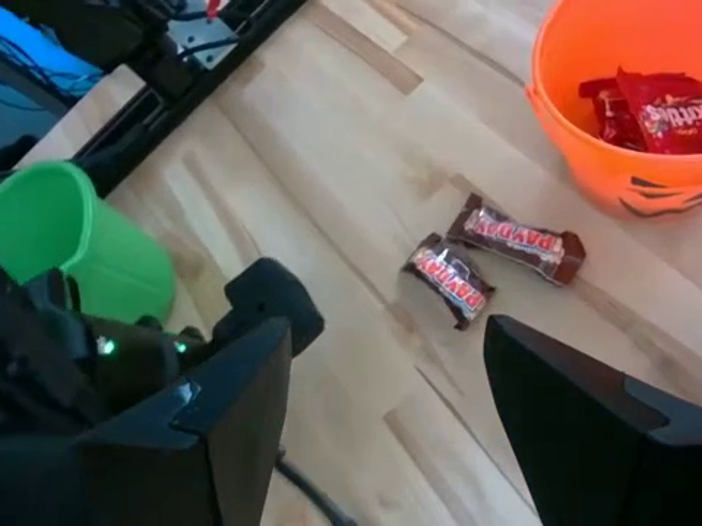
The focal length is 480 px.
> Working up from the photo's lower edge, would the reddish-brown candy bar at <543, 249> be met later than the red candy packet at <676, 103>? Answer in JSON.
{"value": "no"}
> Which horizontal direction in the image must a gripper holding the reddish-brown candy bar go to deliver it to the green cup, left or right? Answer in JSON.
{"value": "left"}
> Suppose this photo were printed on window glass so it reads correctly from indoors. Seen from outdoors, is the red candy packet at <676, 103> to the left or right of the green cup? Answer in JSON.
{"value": "left"}
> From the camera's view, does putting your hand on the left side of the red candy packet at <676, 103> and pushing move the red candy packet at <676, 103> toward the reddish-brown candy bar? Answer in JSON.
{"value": "no"}
